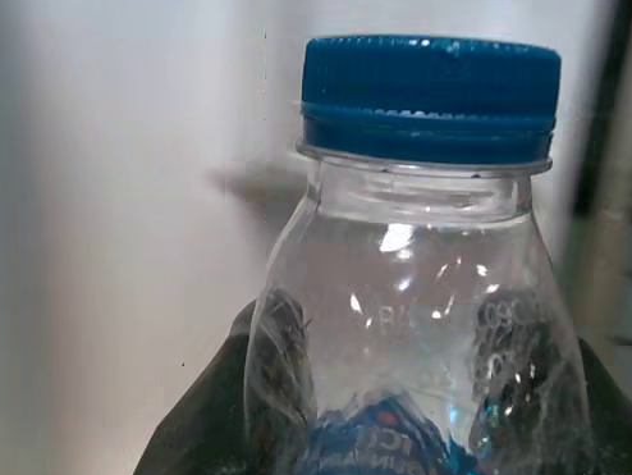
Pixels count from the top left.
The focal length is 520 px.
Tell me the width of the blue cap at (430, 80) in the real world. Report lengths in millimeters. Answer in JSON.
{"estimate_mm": 14}
